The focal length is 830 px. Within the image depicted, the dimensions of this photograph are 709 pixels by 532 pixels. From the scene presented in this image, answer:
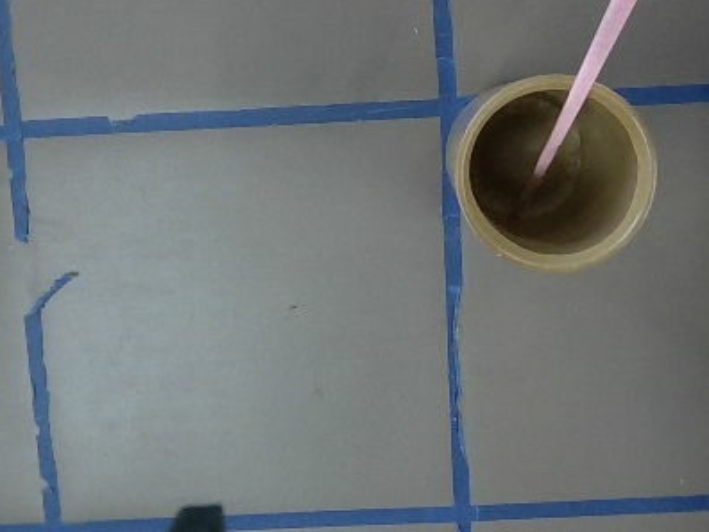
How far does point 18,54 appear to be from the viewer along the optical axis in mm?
472

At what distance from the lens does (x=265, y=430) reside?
50.2cm

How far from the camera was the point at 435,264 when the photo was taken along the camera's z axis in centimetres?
47.4

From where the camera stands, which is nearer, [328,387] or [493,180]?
[493,180]

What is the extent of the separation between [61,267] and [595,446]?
0.33 metres

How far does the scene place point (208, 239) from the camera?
1.584 feet

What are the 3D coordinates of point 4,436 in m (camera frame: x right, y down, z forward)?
(-0.207, 0.100, 0.516)

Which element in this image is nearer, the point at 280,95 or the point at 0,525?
the point at 280,95

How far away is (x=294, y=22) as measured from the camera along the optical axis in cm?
45.5

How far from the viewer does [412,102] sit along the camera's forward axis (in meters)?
0.46

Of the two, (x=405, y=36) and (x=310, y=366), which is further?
(x=310, y=366)

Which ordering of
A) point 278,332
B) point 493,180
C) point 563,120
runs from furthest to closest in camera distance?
point 278,332 > point 493,180 > point 563,120

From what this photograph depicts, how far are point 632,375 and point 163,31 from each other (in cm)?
32.9

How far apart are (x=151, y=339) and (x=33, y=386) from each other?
0.252ft

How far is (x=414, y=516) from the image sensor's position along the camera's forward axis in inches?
19.84

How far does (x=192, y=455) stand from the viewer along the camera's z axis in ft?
1.67

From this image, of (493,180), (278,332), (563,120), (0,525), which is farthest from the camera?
(0,525)

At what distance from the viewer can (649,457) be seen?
0.48 metres

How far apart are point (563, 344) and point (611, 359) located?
0.096ft

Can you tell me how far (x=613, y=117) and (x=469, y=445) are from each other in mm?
231

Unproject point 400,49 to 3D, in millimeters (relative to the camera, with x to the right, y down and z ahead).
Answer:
(25, -120, 453)

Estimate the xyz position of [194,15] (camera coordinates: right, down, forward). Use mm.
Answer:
(-88, -138, 459)

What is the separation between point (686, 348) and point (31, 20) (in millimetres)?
413
